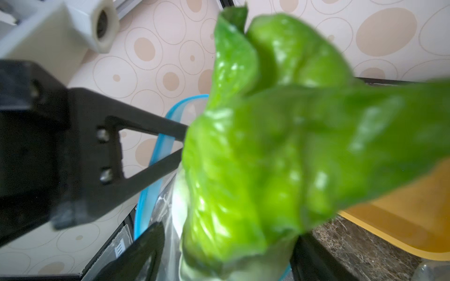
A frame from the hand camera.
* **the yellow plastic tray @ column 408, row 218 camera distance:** 26.4 centimetres
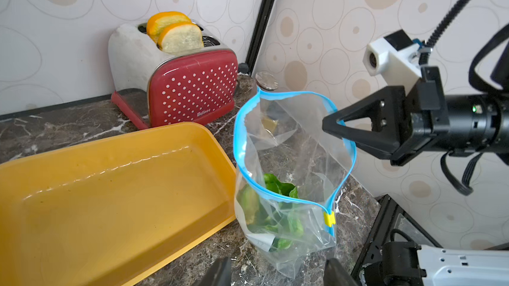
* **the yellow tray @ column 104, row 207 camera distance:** 36.9 centimetres
